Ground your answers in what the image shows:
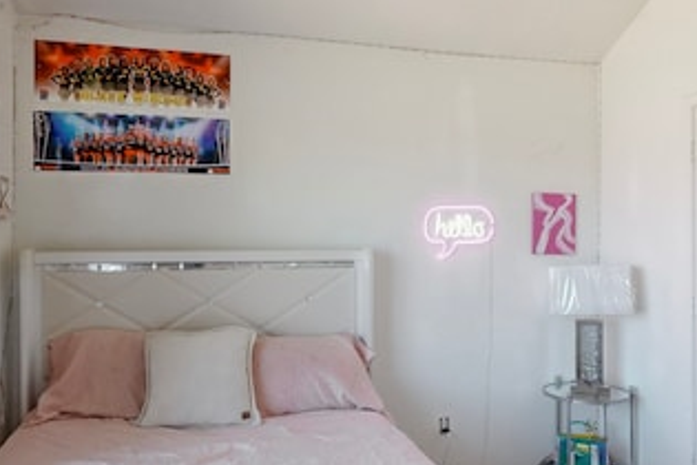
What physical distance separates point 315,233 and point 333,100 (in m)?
0.70

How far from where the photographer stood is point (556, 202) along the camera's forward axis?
348 centimetres

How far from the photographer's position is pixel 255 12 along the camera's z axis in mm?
3039

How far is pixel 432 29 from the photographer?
3.25 metres

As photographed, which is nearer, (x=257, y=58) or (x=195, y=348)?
(x=195, y=348)

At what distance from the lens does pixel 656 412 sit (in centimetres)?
314

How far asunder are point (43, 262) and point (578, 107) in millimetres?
2896

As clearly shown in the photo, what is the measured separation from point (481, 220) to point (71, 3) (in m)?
2.27

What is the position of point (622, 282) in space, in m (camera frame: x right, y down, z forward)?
(1.40, 0.26, 3.14)

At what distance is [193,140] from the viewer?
3.08 m

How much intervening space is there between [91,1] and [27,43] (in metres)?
0.35

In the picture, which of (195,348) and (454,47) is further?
(454,47)

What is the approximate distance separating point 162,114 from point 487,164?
171 centimetres

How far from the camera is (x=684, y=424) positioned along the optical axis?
9.67ft

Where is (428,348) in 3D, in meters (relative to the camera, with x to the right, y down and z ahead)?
(0.43, 0.62, 3.33)

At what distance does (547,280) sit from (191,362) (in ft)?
6.44

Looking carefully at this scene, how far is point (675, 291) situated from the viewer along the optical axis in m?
3.02

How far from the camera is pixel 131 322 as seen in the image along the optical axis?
9.50 ft

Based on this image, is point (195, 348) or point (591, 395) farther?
point (591, 395)

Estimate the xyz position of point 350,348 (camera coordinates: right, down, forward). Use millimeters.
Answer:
(15, 542, 2911)

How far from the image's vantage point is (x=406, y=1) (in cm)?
307
